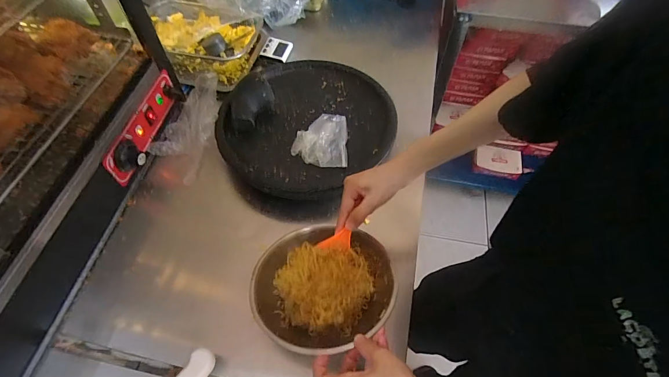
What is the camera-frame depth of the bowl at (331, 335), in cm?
47.2
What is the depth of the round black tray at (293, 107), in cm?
67.0
